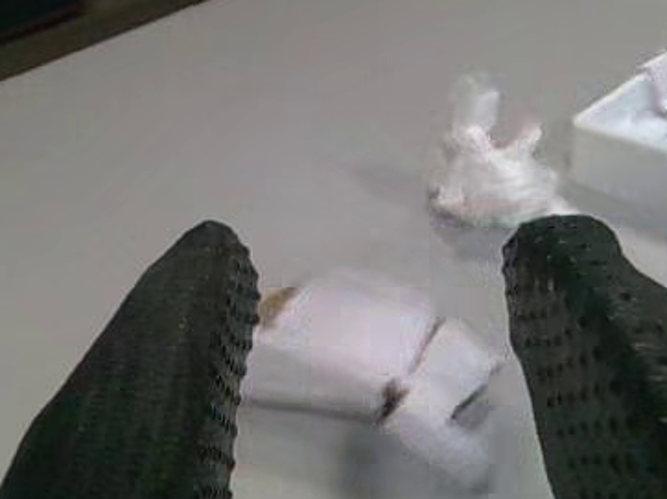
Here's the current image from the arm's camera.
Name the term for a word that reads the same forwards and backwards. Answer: A palindrome
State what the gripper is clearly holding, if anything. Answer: Nothing clearly held
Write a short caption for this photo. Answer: Gripper above blurry white objects
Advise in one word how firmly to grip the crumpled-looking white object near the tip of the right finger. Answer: Gently
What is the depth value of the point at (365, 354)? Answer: approx. 24.7 cm
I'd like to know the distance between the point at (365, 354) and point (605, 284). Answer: approx. 17.2 cm
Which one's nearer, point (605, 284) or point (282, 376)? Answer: point (605, 284)
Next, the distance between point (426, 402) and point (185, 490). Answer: approx. 17.5 cm
